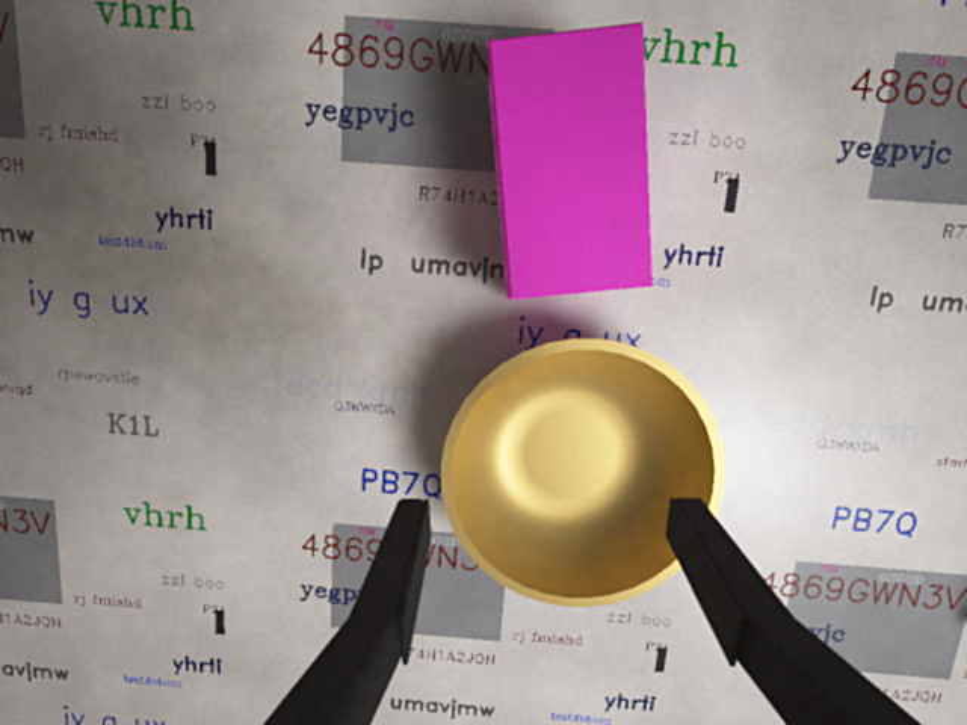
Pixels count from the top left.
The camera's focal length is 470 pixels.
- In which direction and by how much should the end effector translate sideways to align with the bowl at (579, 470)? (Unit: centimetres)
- 1.8 centimetres to the right
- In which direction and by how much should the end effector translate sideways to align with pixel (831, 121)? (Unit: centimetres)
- 9.0 centimetres to the right
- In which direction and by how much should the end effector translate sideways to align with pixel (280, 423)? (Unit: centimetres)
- 8.5 centimetres to the left
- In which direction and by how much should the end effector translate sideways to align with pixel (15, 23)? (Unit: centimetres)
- 15.8 centimetres to the left
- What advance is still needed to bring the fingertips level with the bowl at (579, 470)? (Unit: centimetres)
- 5.6 centimetres
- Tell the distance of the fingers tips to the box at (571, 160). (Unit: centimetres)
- 8.2 centimetres
